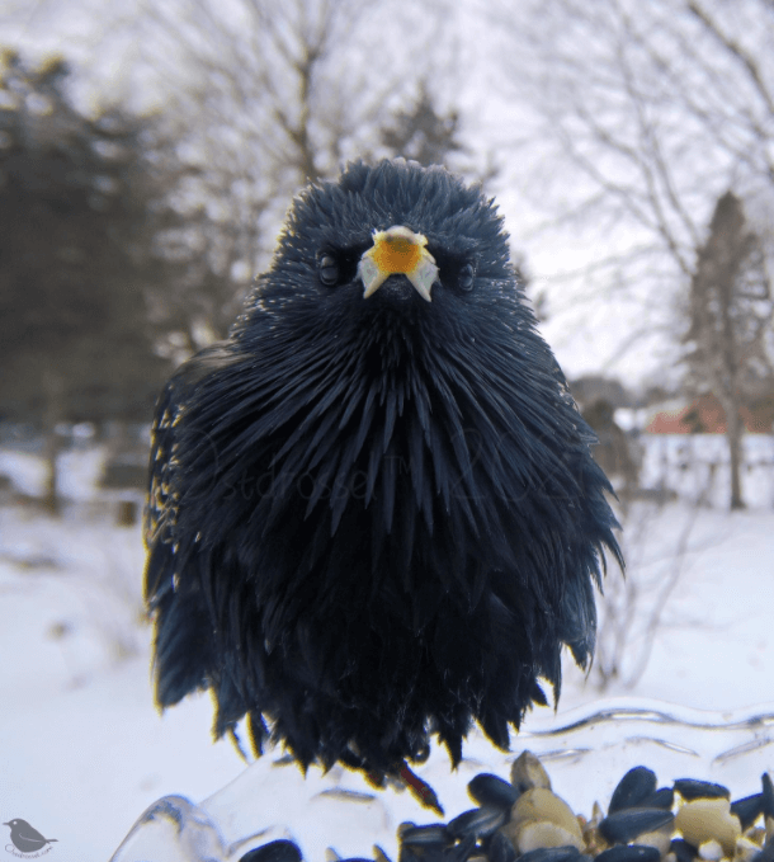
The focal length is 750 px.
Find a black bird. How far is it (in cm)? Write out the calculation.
Pixel: (374, 486)
Opposite edges: (344, 761), (410, 166)
Apparent span = sqrt((410 - 344)**2 + (761 - 166)**2) = 599 px
Actual span ~ 14.5 cm
Distance from the camera = focal length * actual span / apparent span = 750 * 14.5 / 599 = 18.2 cm
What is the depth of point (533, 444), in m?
0.183
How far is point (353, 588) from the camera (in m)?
0.172
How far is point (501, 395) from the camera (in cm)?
18.4
